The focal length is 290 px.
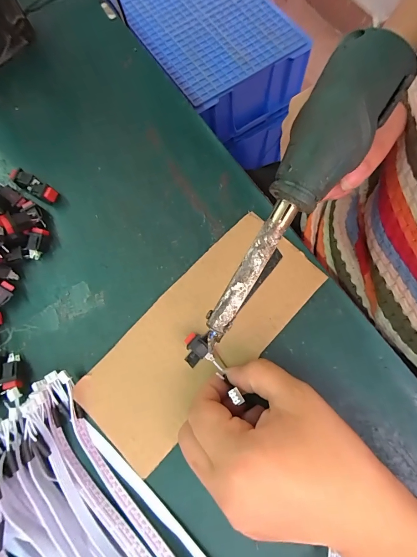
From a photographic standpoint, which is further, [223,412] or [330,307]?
[330,307]

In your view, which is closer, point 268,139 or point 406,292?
point 406,292

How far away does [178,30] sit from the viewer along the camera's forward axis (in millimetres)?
740

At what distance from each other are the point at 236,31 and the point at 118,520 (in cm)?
94.3

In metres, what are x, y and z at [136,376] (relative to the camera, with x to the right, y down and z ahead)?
(-0.053, 0.073, 0.215)

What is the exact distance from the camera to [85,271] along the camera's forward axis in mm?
240

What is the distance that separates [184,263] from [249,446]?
0.461 ft

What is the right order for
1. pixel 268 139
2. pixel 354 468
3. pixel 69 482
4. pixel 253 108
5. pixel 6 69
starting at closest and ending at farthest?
pixel 354 468, pixel 69 482, pixel 6 69, pixel 253 108, pixel 268 139

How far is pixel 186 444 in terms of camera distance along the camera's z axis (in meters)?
0.173

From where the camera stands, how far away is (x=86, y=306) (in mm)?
233

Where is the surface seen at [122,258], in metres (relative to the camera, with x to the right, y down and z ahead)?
(-0.072, -0.017, 0.242)

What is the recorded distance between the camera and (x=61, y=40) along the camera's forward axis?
30.5cm

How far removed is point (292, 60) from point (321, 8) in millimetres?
1050

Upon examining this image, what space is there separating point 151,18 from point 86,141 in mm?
708

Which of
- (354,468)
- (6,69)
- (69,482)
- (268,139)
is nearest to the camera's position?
(354,468)

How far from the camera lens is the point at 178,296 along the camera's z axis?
0.228m

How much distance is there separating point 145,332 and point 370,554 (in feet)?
0.577

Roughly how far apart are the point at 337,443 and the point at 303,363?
0.068m

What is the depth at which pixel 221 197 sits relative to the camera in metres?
0.251

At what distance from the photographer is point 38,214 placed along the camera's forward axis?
0.804 feet

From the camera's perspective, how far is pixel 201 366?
21.2 cm

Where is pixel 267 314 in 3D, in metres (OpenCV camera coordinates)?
(0.045, 0.028, 0.222)
